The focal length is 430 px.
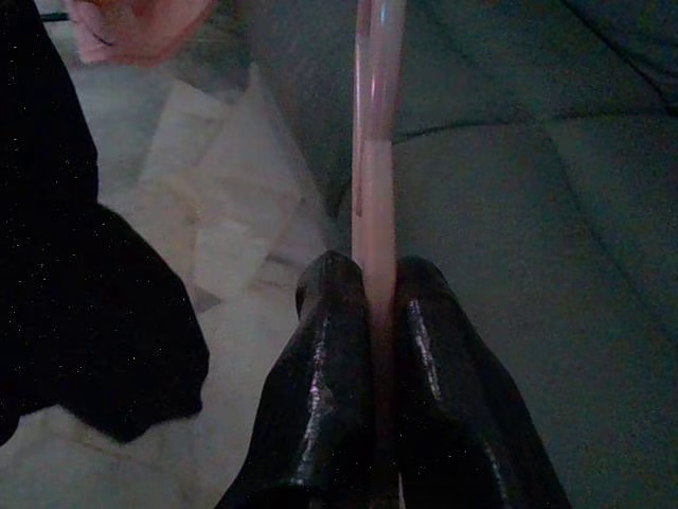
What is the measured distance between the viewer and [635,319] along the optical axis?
0.34 meters

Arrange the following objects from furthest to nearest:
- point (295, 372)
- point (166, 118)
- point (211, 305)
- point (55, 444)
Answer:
point (166, 118), point (211, 305), point (55, 444), point (295, 372)

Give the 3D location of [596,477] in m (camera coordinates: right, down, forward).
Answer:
(0.177, 0.155, 0.284)

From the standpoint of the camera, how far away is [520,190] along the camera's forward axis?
385mm

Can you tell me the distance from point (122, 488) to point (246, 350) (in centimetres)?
24.5

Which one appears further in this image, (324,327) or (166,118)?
(166,118)

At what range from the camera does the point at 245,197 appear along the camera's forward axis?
83.6 cm

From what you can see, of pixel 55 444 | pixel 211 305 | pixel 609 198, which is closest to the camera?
pixel 609 198

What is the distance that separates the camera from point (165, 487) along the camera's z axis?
57.9 cm

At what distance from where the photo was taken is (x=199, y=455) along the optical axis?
0.60 meters

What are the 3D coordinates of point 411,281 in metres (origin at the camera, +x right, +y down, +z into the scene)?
(0.013, 0.006, 0.075)

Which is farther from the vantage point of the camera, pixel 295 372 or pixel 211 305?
pixel 211 305

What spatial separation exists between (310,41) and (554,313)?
39.0 centimetres

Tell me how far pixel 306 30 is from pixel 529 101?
10.72 inches

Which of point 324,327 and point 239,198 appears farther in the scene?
point 239,198

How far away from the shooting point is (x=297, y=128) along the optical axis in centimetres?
53.9

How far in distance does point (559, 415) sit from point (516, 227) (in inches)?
5.99

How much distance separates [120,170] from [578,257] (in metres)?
0.79

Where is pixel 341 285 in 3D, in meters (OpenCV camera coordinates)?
(0.001, 0.006, 0.074)

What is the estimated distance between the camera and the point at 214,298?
72.9 cm

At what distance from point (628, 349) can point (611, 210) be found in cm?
16.2

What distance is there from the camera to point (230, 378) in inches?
25.98

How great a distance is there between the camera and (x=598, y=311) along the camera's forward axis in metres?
0.34
